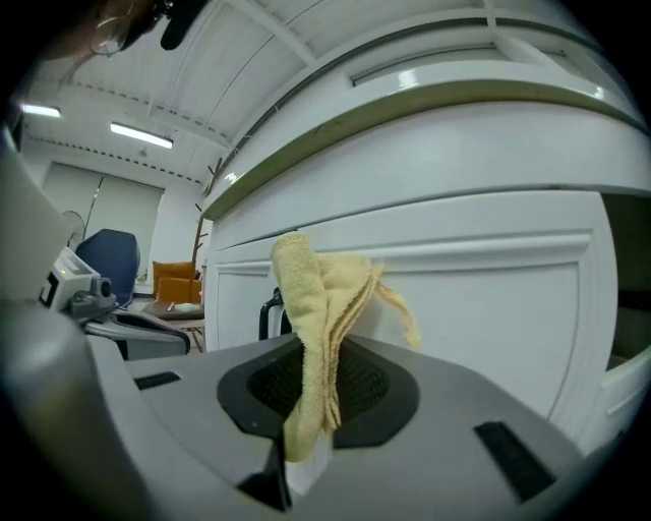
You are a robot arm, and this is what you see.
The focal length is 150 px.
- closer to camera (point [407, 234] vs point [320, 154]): point [407, 234]
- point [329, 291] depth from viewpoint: 0.10 metres
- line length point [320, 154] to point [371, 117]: 0.07 metres
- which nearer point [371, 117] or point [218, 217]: point [371, 117]
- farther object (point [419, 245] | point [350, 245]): point [350, 245]
